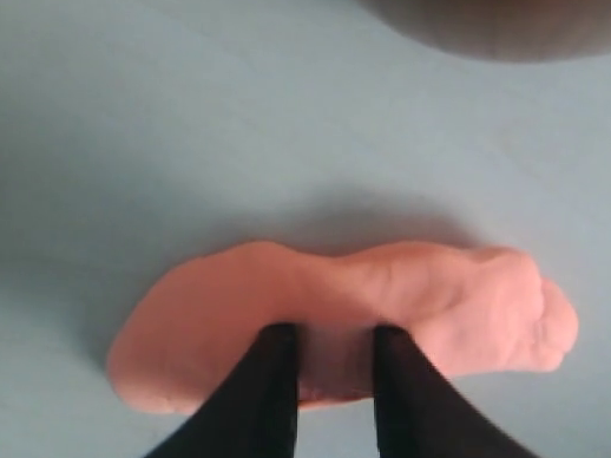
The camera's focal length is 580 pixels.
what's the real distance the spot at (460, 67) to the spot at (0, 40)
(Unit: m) 0.091 m
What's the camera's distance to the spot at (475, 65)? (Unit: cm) 10.9 cm
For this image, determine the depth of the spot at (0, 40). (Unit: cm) 11.9 cm
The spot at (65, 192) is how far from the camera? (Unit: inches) 4.9 in
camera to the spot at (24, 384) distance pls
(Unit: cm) 13.6 cm
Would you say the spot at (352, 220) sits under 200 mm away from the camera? yes
